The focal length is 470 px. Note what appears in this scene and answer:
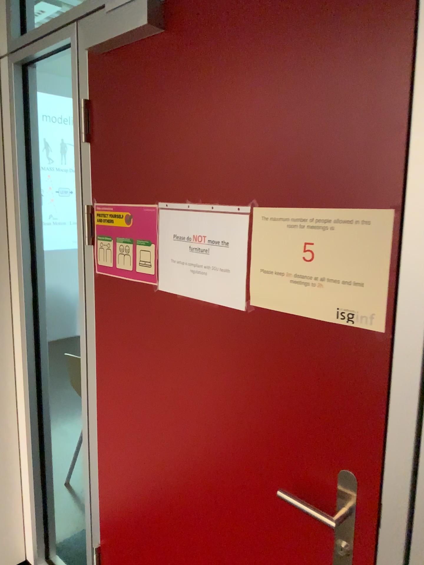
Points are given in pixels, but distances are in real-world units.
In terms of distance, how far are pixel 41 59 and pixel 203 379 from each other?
136cm

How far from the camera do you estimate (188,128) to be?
3.60 ft

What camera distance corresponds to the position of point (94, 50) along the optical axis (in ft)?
4.36

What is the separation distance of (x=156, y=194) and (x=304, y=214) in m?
0.44

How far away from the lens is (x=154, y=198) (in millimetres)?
1200

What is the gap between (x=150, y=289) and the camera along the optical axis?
1249 mm

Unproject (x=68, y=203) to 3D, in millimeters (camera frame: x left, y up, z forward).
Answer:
(582, 299, 1918)

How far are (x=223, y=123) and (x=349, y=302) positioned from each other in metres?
0.47

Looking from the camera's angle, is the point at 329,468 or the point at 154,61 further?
the point at 154,61

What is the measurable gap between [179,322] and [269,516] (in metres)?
0.49

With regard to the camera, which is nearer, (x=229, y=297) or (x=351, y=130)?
(x=351, y=130)

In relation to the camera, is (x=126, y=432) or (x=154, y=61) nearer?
(x=154, y=61)

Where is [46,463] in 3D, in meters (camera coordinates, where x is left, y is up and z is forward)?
(0.70, -0.79, 1.99)

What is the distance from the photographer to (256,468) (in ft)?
3.45

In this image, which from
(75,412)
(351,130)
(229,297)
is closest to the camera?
(351,130)

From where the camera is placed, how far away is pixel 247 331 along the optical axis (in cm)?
103

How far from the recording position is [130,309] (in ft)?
4.33

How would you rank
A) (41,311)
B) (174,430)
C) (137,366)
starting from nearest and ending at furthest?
(174,430)
(137,366)
(41,311)

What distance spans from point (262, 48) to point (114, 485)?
130cm

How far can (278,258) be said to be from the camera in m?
0.95

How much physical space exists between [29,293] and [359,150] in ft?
4.85

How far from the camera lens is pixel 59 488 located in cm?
219

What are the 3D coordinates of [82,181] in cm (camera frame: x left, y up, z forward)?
(39, 29, 143)
